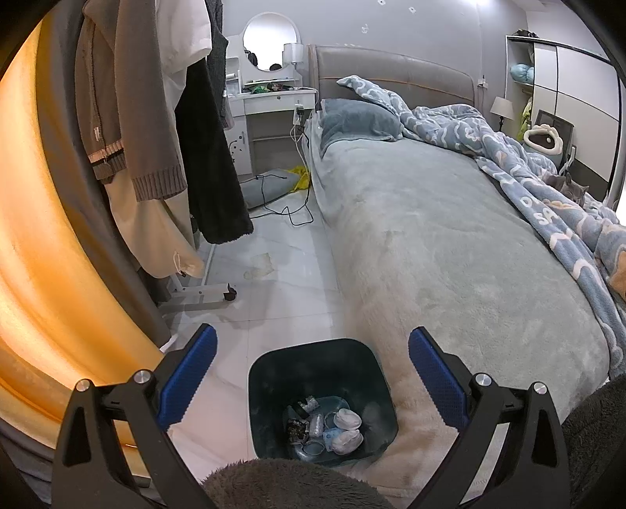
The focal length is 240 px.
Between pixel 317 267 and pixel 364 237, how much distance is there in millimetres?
494

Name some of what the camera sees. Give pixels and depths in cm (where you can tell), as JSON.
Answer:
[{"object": "dark trash bin", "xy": [274, 364], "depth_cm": 40.5}, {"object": "white vanity", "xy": [274, 98], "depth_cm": 133.3}, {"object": "cushion", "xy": [266, 186], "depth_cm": 141.8}, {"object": "cable", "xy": [294, 215]}]

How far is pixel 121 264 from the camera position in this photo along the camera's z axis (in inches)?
18.57

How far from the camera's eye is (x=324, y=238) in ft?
3.741

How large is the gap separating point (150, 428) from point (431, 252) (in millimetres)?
394

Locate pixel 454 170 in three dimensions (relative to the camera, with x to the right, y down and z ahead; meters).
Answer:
(0.491, -0.306, 0.679)

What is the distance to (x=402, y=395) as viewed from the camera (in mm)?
284

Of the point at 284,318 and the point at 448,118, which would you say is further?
the point at 448,118

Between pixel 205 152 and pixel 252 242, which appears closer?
pixel 205 152

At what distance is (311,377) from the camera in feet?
1.619

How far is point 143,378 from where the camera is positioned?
61 millimetres

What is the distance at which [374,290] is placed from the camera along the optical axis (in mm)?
417

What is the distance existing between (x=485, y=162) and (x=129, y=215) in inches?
45.75

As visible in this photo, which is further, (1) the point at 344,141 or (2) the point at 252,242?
(2) the point at 252,242

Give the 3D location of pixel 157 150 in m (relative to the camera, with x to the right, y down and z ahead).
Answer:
(-0.237, -0.168, 0.288)

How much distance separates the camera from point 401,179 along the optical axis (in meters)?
0.584

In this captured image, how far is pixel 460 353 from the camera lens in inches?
8.77

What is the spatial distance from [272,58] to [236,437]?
2.179 m
